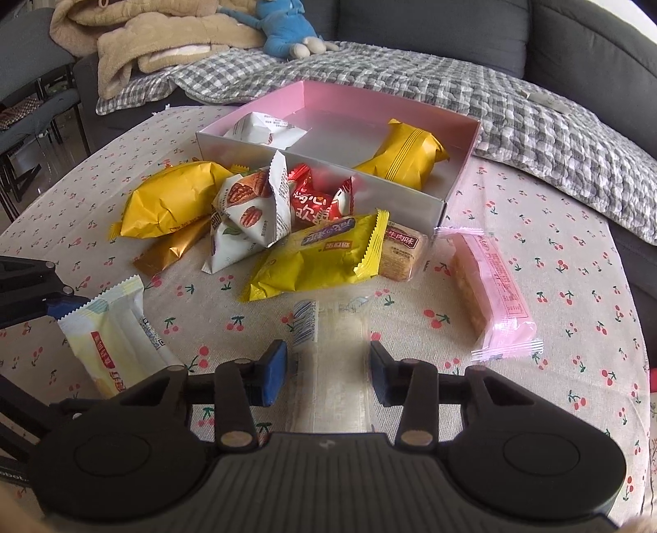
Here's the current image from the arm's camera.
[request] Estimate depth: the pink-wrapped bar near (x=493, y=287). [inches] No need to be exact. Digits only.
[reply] 6
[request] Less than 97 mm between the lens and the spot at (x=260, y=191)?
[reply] no
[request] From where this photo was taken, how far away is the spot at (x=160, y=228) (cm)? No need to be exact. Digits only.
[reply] 20
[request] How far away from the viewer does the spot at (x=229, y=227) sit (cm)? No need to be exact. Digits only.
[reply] 19
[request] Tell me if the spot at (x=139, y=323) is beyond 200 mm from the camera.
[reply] no
